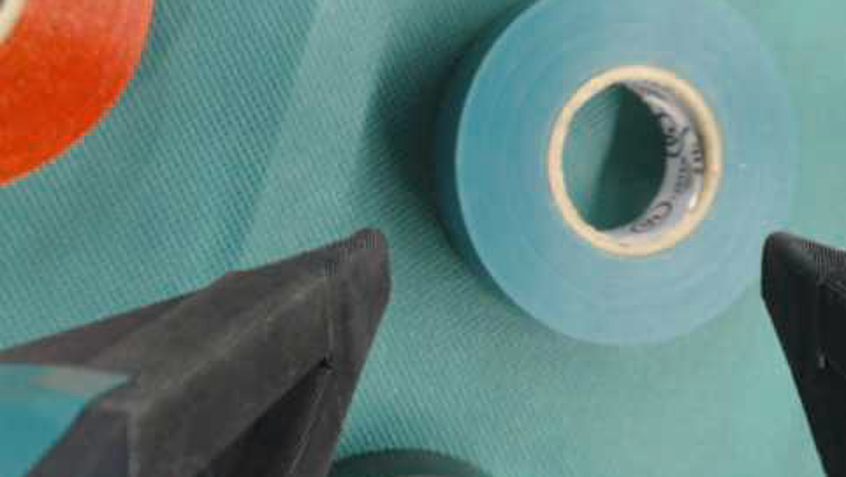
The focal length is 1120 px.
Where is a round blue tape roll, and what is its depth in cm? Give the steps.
Pixel: (646, 280)
Edges: (496, 283), (751, 28)
Span in the image = sqrt((751 - 496)^2 + (283 - 28)^2) = 361 px
Physical span ≈ 7.3 cm
Depth = focal length * physical span / span in the image = 1120 * 7.3 / 361 = 22.6 cm
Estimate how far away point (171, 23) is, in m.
0.204
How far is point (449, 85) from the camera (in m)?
0.220
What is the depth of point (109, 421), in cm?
9.3
